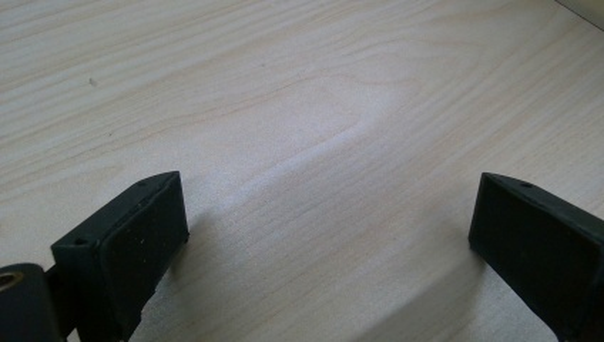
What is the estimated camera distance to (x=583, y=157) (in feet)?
0.398

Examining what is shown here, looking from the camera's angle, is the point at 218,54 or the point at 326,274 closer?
the point at 326,274

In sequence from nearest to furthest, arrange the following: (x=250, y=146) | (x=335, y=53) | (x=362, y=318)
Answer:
(x=362, y=318) < (x=250, y=146) < (x=335, y=53)

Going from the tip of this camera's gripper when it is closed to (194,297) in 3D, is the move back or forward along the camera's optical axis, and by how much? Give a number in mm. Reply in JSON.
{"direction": "back", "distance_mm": 19}

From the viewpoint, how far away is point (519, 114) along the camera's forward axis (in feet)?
0.424

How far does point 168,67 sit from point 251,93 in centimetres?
3.9

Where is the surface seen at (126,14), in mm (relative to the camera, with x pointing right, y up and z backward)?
(-85, 75, -147)

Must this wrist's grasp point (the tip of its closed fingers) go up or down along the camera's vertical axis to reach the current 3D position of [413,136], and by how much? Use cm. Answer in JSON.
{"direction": "up", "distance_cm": 2.1}

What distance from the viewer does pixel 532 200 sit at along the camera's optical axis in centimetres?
6.9

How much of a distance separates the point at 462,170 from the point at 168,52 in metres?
0.133

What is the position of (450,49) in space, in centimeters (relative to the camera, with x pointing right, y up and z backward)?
(7.0, 5.7, -14.4)

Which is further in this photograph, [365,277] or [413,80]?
[413,80]

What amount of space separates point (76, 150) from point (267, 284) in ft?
0.287

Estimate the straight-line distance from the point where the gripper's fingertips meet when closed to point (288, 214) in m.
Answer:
0.017

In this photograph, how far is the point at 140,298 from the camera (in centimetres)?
6.7

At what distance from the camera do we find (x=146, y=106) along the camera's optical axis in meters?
0.125

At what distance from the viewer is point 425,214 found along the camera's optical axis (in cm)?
10.9

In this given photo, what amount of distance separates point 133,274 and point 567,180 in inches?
5.81

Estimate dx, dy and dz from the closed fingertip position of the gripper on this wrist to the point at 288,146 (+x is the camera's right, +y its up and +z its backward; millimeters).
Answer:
(-15, 17, -6)

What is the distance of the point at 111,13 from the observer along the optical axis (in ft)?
0.483

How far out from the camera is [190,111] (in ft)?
0.407

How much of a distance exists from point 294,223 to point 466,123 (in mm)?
82

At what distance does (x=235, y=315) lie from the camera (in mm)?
93

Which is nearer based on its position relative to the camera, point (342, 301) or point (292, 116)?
point (342, 301)

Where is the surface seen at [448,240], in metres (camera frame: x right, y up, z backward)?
(0.050, -0.024, -0.106)

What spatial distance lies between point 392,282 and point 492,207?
0.038 m

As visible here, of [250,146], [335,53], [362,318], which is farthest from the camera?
[335,53]
